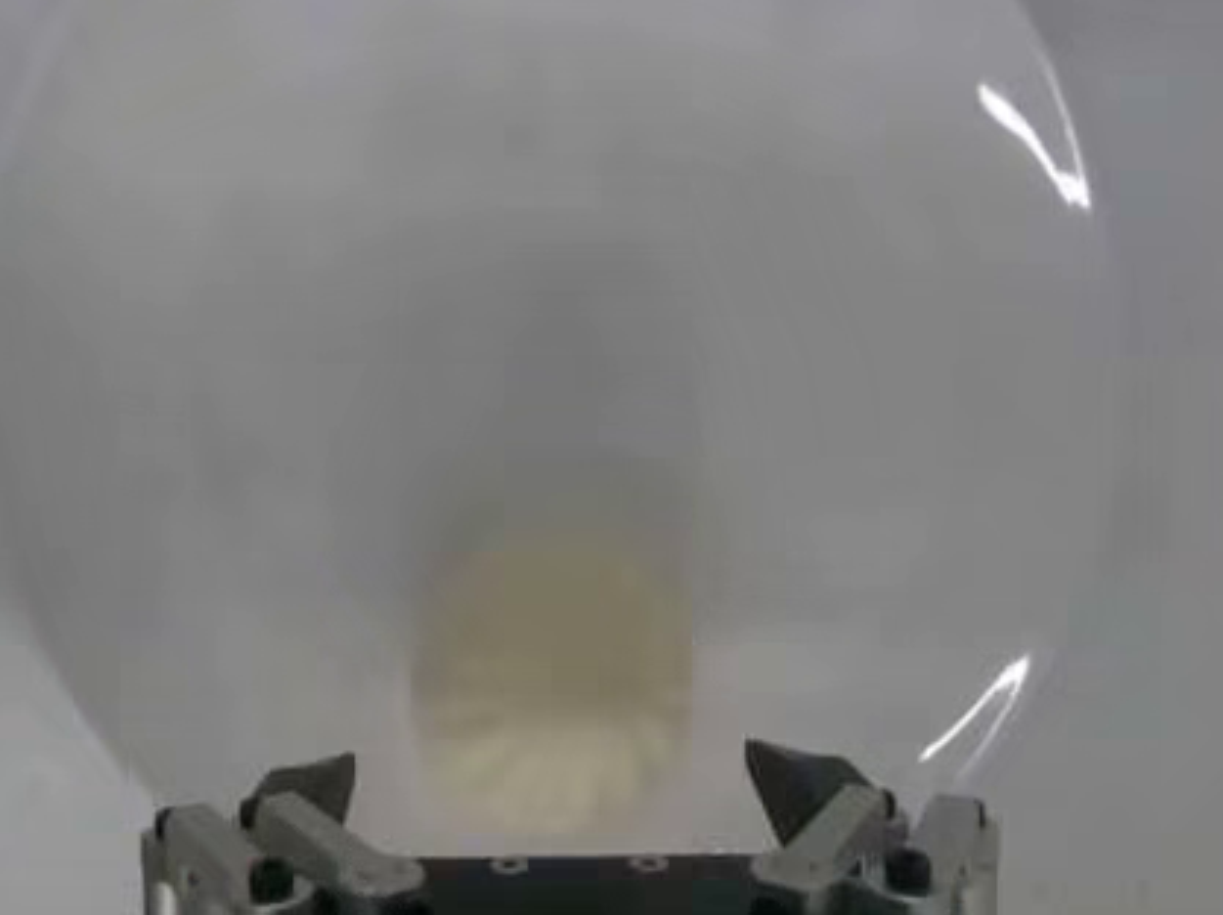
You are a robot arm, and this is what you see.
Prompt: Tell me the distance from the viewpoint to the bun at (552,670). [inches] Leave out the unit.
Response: 11.0

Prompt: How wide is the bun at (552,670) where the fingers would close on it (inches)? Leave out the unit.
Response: 3.2

